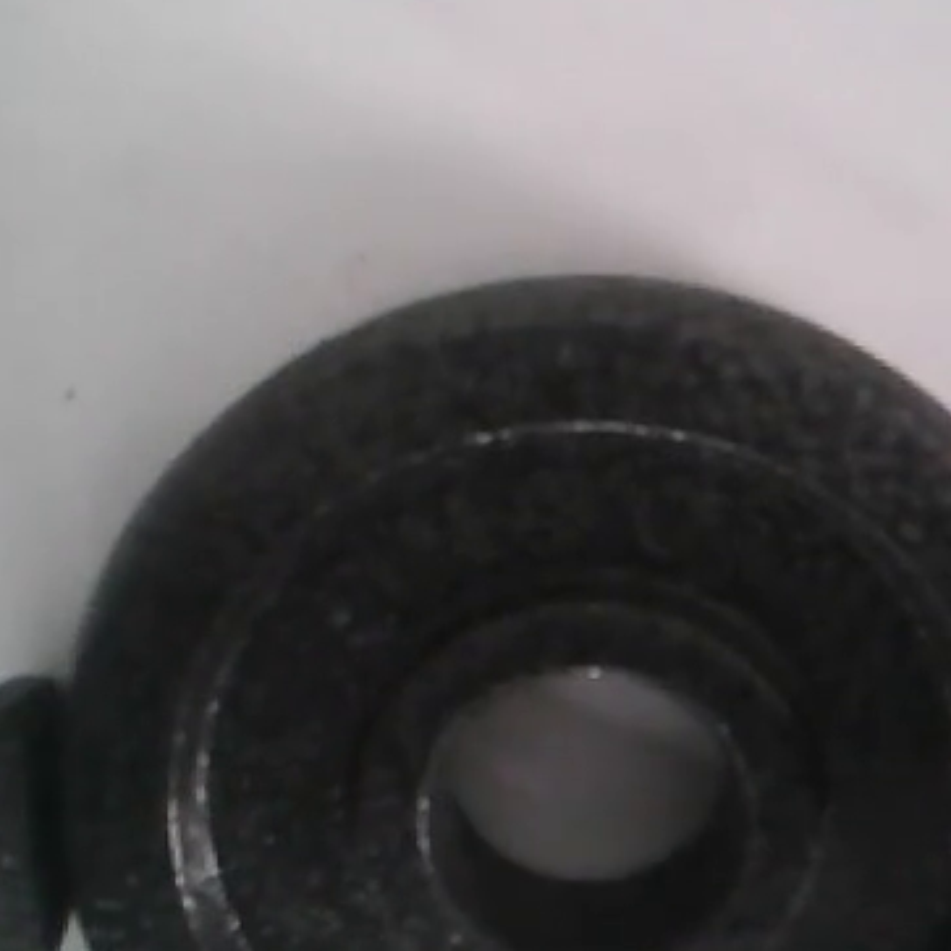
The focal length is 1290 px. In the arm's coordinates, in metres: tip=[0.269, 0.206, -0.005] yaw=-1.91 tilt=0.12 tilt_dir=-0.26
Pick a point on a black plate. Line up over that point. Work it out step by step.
Black plate: pixel (834, 640)
Going straight down, the gripper lands at: (613, 772)
Error right in the picture ≈ 0.018 m
Error up in the picture ≈ 0.019 m
Picture right, in the arm's axes = (cos(yaw), sin(yaw)) = (cos(-1.91), sin(-1.91)) = (-0.333, -0.943)
Picture up, in the arm's axes = (-sin(yaw), cos(yaw)) = (0.943, -0.333)
Move = error right * picture right + error up * picture up = 0.018 * (-0.333, -0.943) + 0.019 * (0.943, -0.333) = (0.012, -0.023) m
Target = tip + move = (0.269, 0.206) + (0.012, -0.023) = (0.281, 0.183) m
Length of the move = sqrt(0.012^2 + (-0.023)^2) = 0.026 m
Already lined up (within 0.02 m)? 0.026 >= 0.02, so no
